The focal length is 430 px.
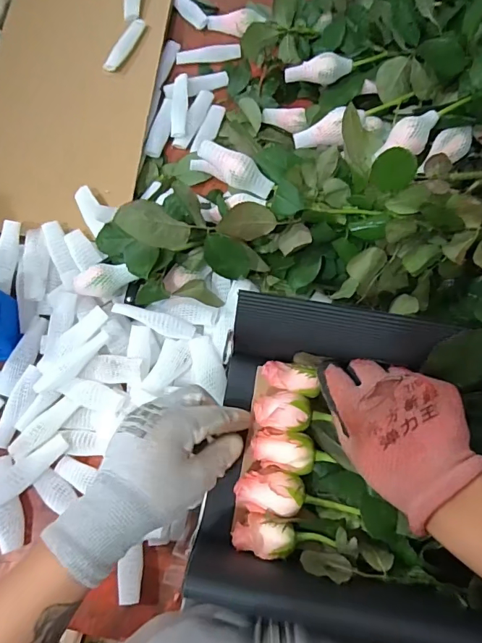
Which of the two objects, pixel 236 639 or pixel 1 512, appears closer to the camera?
pixel 236 639

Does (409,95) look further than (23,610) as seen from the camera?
Yes

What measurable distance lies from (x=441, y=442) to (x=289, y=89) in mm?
515

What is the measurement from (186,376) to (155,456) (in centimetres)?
17.3

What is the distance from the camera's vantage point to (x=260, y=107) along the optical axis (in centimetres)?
57.1

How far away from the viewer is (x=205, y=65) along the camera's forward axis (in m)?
0.62

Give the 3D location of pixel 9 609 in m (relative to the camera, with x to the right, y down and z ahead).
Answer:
(-0.141, 0.175, 0.264)

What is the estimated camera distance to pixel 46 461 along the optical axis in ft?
1.43

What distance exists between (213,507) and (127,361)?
16.8 centimetres

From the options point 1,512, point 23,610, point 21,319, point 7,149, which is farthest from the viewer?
point 7,149

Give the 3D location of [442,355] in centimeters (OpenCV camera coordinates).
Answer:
(13.4, 2.3, 28.9)

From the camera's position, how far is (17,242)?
49.1 centimetres

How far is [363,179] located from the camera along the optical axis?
41.7 centimetres

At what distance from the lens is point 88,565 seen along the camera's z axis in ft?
0.89

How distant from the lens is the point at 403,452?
0.28 metres

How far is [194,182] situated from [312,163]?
179 mm

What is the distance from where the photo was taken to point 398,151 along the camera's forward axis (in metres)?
0.37

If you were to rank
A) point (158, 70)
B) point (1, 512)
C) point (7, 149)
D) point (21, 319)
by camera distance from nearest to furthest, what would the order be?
point (1, 512)
point (21, 319)
point (7, 149)
point (158, 70)

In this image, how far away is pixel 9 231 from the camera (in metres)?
0.49

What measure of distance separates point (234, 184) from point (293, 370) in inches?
8.09

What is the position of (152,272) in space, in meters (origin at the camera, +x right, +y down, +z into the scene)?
(-0.089, -0.049, 0.438)

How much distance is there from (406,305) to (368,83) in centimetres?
30.3

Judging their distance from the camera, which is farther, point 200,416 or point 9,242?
point 9,242
